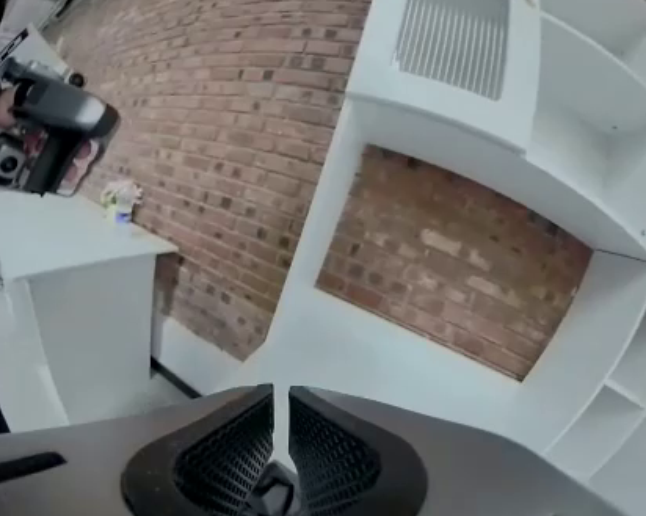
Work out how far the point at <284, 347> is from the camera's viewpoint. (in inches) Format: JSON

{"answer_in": 20}

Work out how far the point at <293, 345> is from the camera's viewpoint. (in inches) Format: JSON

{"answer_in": 21}

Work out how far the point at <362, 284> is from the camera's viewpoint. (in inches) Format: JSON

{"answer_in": 28}

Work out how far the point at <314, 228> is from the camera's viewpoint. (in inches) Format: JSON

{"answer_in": 17}

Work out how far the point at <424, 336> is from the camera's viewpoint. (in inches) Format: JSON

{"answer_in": 27}

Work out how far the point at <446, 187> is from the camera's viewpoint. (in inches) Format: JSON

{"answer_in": 25}

